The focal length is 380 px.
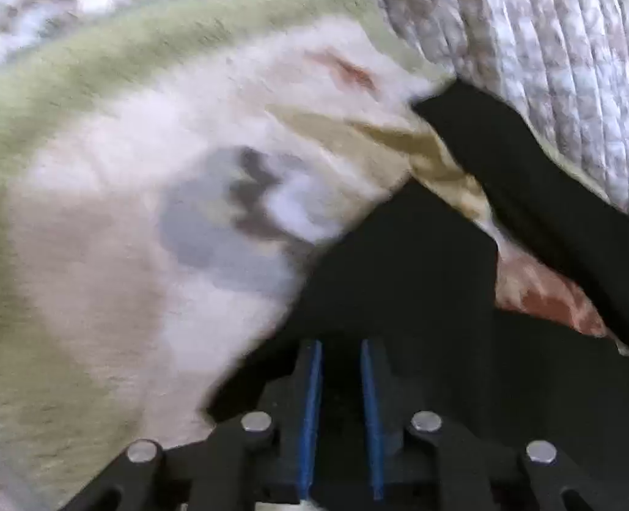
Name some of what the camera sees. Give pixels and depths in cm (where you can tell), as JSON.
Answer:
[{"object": "blanket", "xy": [100, 228], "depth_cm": 13.3}, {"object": "quilted bedspread", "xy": [620, 14], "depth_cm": 27.2}, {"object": "pants", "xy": [528, 381]}]

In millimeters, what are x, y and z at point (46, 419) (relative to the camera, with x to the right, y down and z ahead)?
(-89, 53, 91)

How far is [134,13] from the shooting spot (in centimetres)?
14.0

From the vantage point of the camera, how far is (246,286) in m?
0.138

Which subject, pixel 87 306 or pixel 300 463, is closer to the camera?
pixel 300 463

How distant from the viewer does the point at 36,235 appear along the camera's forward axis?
0.378ft

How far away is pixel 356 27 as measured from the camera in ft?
0.986

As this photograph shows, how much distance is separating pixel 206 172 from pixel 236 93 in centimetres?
6.5

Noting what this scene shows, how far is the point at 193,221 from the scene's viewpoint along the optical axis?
0.487ft

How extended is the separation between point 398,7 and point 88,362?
471 mm

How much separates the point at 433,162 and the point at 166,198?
16.8 cm

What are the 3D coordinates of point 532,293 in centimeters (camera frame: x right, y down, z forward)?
(15.1, 2.7, 23.0)

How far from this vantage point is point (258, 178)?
0.172 m

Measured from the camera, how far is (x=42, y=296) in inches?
4.35

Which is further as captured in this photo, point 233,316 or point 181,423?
point 233,316

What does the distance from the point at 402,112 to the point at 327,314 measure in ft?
0.558

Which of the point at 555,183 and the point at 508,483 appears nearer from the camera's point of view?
the point at 508,483

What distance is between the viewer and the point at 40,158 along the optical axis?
0.383ft
